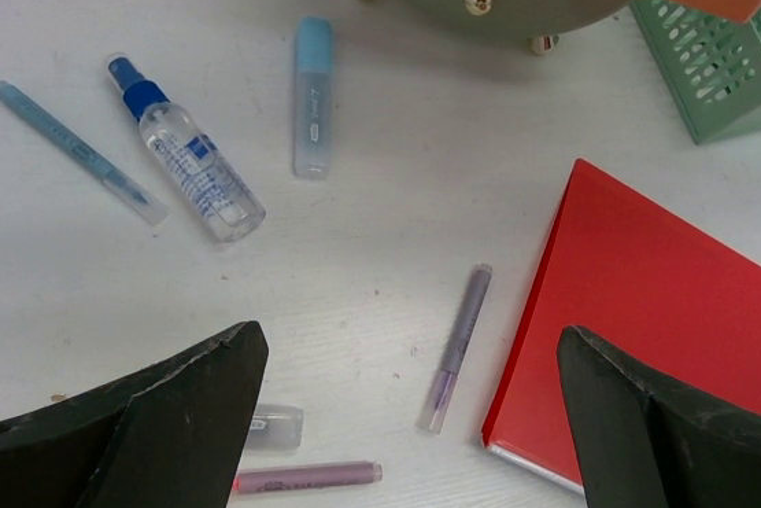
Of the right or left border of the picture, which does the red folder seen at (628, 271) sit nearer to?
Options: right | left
right

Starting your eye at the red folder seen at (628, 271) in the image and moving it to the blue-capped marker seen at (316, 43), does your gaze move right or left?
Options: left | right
left

